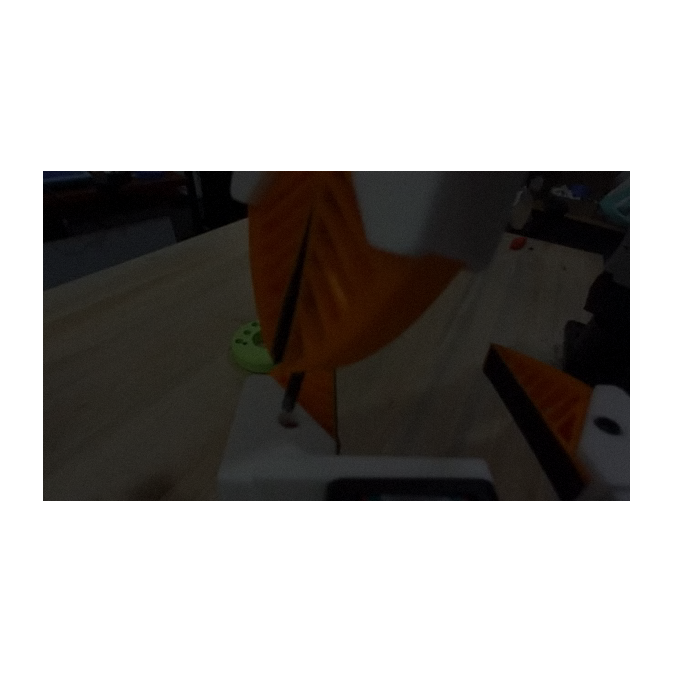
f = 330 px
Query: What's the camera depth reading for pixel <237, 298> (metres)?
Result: 0.527 m
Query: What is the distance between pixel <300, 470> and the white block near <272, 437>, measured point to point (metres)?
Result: 0.019 m
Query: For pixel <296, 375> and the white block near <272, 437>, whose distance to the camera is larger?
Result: Pixel <296, 375>
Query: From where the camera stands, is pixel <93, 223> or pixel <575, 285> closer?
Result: Pixel <575, 285>
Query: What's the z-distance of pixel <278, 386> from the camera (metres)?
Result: 0.139 m
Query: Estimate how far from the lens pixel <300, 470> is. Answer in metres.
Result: 0.102 m
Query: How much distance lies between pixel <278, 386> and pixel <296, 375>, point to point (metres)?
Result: 0.009 m
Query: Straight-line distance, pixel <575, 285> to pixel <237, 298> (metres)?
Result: 0.639 m
